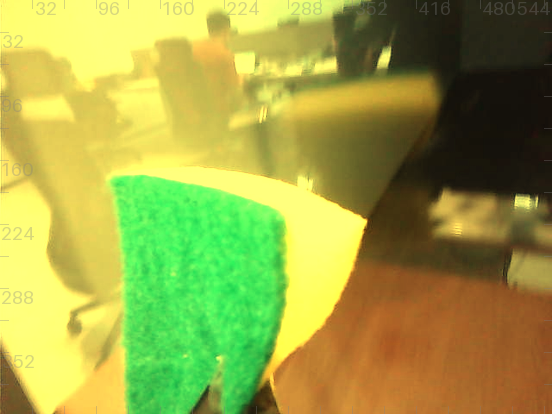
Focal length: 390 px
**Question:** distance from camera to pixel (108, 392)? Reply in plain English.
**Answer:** Seen from the camera, pixel (108, 392) lies at a depth of 55.8 cm.

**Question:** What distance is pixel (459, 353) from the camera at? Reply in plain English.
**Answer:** In camera coordinates, pixel (459, 353) has a depth of 53.5 cm.

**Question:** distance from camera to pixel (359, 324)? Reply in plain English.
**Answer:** Pixel (359, 324) lies at roughly 60.6 cm from the camera.

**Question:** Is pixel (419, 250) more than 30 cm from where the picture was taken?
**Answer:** yes

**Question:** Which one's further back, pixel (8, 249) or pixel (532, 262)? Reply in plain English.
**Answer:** From the camera's viewpoint, the farther of pixel (8, 249) and pixel (532, 262) is pixel (532, 262).

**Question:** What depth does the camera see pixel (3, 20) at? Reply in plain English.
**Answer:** The z-distance from the camera to pixel (3, 20) is 50.6 cm.

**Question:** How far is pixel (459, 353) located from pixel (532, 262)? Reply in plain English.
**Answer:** From pixel (459, 353) to pixel (532, 262) it is 26.0 cm.

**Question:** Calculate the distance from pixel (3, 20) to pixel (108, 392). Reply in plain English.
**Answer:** The distance of pixel (3, 20) from pixel (108, 392) is about 52.2 cm.

